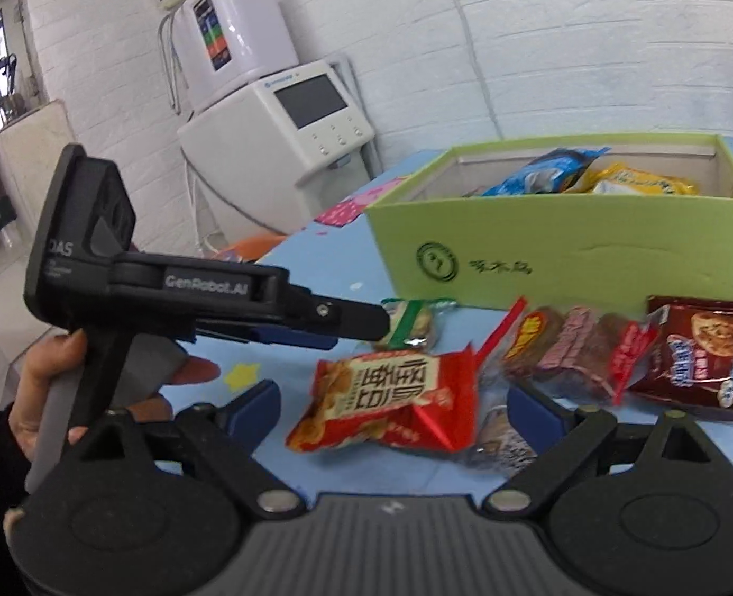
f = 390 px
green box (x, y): (569, 256)
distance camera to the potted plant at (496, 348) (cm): Can't see any potted plant
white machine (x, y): (289, 113)
